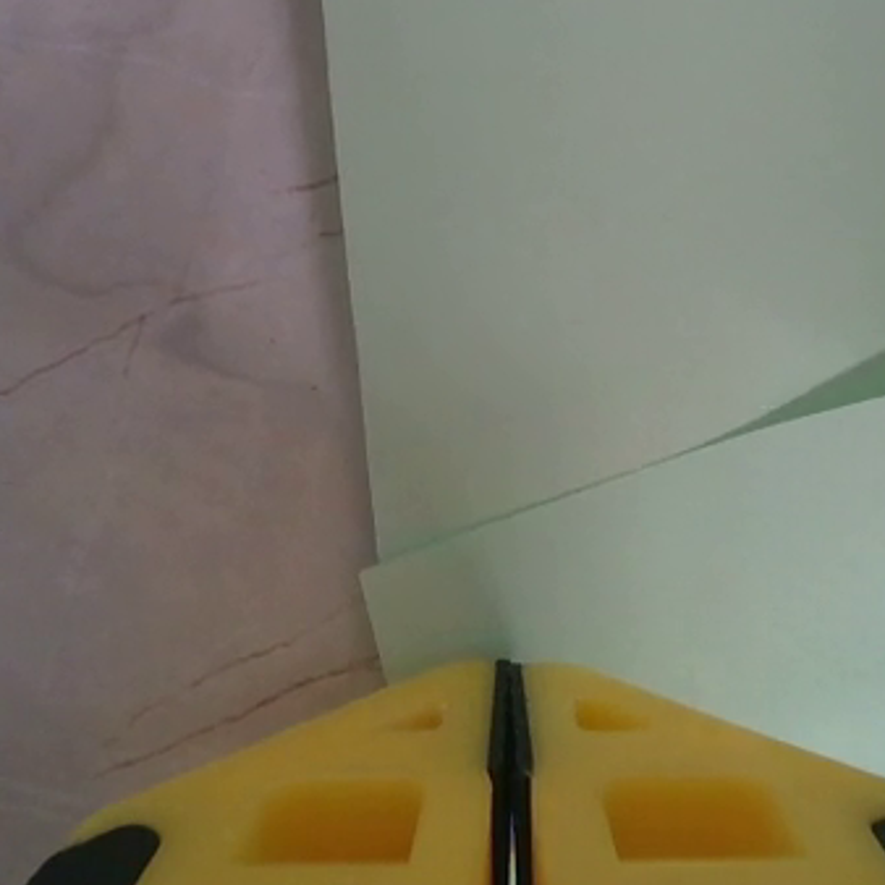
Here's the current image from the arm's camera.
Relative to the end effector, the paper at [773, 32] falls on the right.
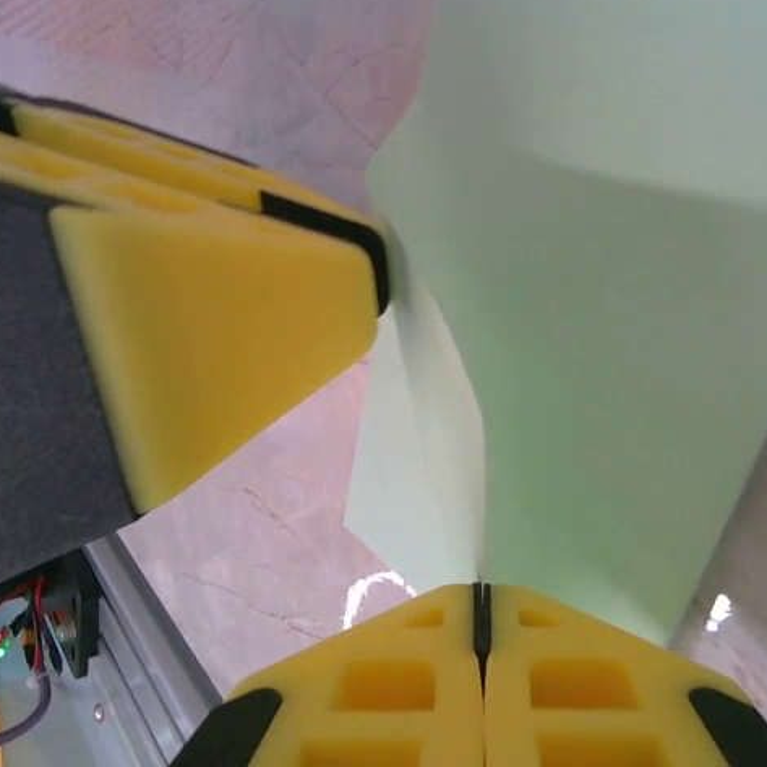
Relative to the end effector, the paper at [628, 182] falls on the right.
